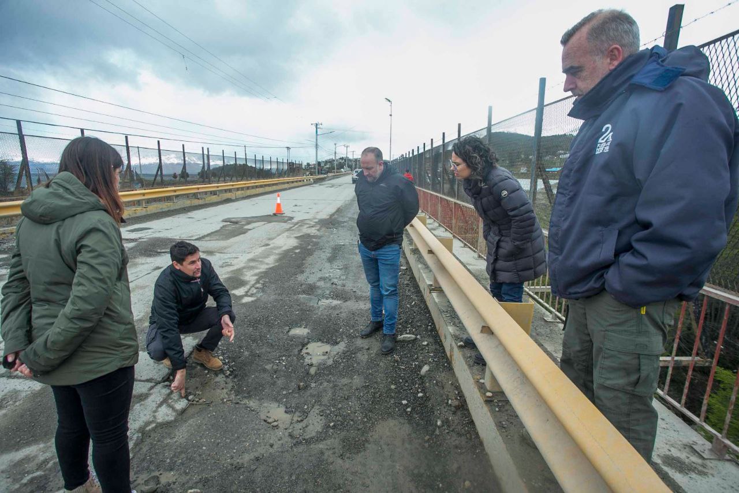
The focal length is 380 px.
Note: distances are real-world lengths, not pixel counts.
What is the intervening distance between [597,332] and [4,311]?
8.84 ft

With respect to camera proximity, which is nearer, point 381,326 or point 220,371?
point 220,371

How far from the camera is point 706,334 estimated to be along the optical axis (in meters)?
3.42

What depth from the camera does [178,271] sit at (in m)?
3.11

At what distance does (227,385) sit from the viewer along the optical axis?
314cm

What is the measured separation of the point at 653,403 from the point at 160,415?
3.38 meters

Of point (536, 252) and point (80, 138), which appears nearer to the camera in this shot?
point (80, 138)

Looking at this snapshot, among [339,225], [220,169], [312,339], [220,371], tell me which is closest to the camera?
[220,371]

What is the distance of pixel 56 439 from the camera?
1.94 meters

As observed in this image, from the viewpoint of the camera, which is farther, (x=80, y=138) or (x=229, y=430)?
(x=229, y=430)

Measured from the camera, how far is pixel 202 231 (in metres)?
9.57

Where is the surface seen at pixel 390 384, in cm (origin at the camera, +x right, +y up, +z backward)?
(18, -116, -321)

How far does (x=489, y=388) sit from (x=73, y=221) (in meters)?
2.49

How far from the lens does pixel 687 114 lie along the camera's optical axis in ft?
4.10

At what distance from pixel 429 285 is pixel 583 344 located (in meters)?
2.82

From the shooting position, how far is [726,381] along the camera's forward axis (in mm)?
2482

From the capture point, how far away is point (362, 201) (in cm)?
402

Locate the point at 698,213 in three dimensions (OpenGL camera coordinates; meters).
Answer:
(1.04, 0.10, -1.20)

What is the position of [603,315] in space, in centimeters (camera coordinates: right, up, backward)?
(95, -28, -154)

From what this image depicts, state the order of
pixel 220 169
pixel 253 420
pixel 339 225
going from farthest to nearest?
pixel 220 169 → pixel 339 225 → pixel 253 420

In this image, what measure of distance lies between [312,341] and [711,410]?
10.5 feet

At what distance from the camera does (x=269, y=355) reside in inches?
142

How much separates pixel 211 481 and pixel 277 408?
72 centimetres
